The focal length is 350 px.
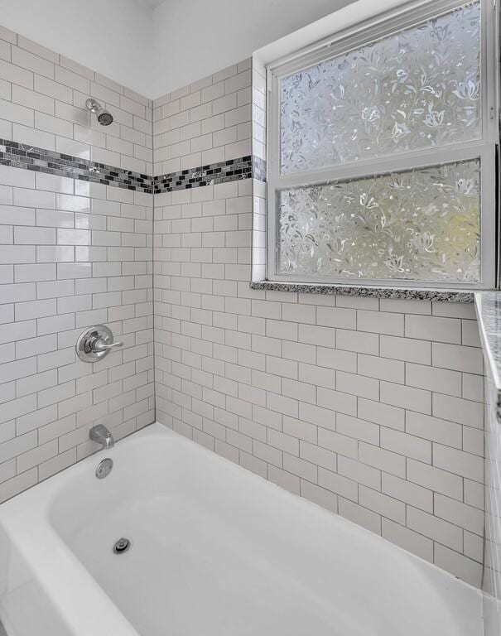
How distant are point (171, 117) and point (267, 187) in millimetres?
782

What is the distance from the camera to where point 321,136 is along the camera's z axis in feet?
5.23

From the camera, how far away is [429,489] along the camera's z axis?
1.28 m

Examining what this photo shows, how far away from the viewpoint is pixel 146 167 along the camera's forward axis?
2107mm

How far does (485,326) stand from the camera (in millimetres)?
565

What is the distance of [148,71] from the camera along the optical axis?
2094 millimetres

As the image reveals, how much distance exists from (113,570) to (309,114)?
7.56 feet

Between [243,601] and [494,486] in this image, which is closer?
[494,486]

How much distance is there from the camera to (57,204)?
168cm

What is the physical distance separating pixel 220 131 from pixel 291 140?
382 mm

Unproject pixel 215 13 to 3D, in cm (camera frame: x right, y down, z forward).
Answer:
(-18, -155, 177)

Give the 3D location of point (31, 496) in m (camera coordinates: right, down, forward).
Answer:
(-1.00, 0.82, 1.60)

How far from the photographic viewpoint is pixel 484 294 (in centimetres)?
109

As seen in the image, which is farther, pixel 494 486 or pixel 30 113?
pixel 30 113

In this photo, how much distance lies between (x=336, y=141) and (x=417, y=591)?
5.87ft

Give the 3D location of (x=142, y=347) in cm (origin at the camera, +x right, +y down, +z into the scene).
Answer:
(-68, 18, 217)

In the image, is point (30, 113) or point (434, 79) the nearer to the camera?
point (434, 79)

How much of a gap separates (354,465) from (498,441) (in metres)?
1.01

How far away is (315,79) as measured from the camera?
161cm

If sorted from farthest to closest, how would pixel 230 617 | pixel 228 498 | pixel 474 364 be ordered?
pixel 228 498, pixel 230 617, pixel 474 364

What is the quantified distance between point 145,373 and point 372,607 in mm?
1612

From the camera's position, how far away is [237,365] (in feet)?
5.98

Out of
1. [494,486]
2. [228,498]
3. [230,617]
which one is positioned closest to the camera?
[494,486]
